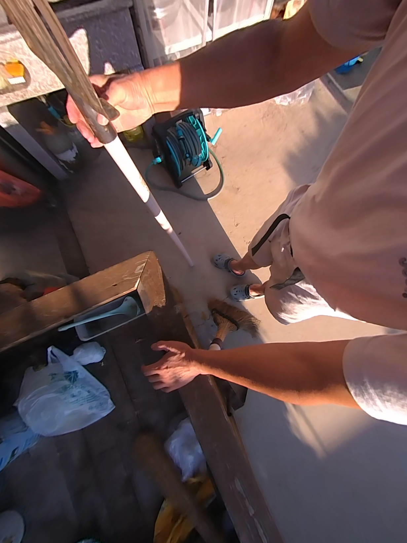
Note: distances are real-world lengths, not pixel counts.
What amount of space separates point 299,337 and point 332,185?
1.034 meters

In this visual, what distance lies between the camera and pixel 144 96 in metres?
0.325

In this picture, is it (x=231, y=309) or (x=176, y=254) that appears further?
(x=176, y=254)

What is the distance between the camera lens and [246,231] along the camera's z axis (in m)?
1.290

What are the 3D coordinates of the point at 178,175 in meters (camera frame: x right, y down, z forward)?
(-0.176, -0.676, 1.310)

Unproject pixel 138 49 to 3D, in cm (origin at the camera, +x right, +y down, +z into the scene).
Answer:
(-32.9, -111.8, 93.9)

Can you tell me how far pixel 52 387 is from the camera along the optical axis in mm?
538

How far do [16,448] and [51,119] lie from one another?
62.62 inches

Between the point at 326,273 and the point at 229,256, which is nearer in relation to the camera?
the point at 326,273

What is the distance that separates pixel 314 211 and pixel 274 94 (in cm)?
20.7

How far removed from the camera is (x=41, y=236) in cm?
135.5

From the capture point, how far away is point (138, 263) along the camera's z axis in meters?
0.493

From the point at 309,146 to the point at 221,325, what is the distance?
4.956 feet

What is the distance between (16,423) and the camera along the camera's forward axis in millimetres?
525

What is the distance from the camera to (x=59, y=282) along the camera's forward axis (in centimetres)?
98.9

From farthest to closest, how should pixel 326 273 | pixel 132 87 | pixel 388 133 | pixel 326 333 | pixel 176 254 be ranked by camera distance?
1. pixel 176 254
2. pixel 326 333
3. pixel 132 87
4. pixel 326 273
5. pixel 388 133

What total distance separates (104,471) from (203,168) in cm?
160.7

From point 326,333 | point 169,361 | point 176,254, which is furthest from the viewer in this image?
point 176,254

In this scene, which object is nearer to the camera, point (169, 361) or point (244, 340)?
point (169, 361)

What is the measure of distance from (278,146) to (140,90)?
1.420 meters

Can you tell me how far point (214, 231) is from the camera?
4.242 ft

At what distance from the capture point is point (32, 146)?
1.102 metres

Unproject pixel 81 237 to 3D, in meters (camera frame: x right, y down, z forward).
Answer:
(-0.851, -0.237, 1.301)
